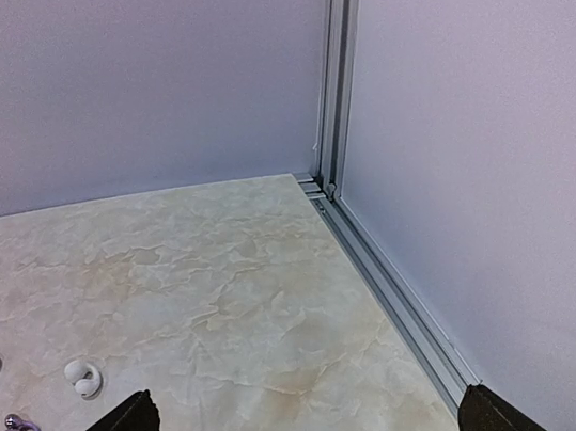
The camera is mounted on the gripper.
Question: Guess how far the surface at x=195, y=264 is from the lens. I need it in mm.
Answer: Approximately 320 mm.

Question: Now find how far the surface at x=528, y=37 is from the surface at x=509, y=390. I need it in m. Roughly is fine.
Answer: Approximately 0.25 m.

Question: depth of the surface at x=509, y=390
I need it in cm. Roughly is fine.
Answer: Approximately 22 cm.

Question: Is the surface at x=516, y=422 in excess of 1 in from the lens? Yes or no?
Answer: Yes.

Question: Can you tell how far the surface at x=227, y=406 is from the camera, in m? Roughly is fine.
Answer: Approximately 0.20 m.

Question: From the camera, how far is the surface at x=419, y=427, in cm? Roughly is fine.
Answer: Approximately 19 cm.

